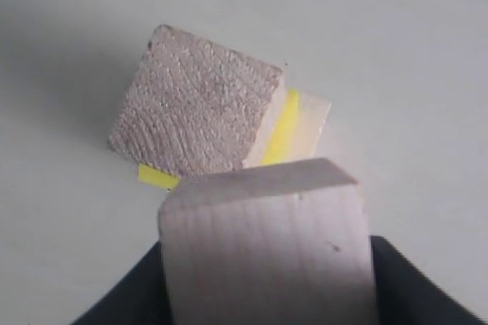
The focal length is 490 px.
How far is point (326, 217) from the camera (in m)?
0.094
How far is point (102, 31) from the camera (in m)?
0.391
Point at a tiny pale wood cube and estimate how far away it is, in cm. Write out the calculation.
Pixel: (203, 105)
Endpoints: (175, 175), (225, 47)
Size in pixels = √((225 - 175)² + (175 - 47)²) = 137 px
Physical size ≈ 5.0 cm
Distance = focal length × physical size / size in pixels = 490 × 5.0 / 137 = 17.9 cm
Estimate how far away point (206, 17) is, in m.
0.384
